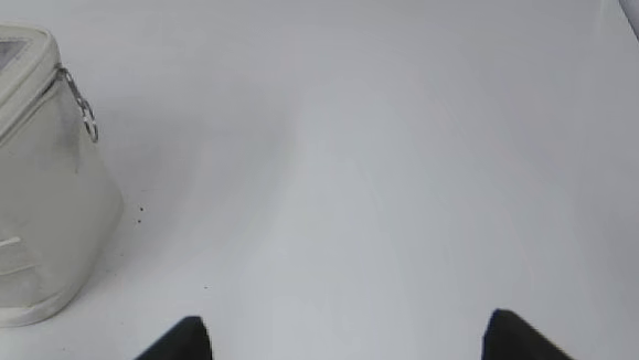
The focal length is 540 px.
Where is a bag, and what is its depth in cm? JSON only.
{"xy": [44, 188], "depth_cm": 33.3}
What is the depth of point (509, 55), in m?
0.53
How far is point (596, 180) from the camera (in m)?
0.43
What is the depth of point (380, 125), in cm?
47.6
